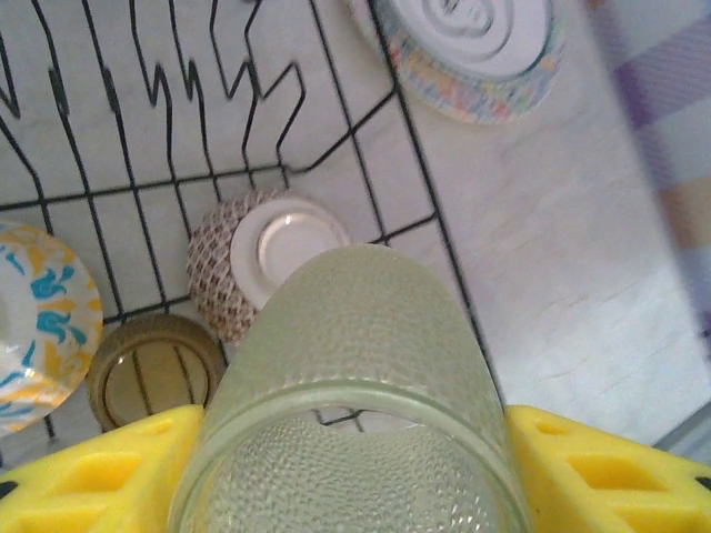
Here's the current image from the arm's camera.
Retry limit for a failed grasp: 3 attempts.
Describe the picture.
A yellow gripper holds a textured glass above a black wire rack with upturned dishes on a pale marbled surface.
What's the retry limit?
3 attempts
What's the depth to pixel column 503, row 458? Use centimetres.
The depth is 6.4 centimetres.
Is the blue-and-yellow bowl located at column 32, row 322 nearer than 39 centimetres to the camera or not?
Yes
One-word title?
Dishes
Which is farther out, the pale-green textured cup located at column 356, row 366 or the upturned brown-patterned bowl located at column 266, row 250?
The upturned brown-patterned bowl is further.
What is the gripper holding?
It is holding a pale green, textured glass.
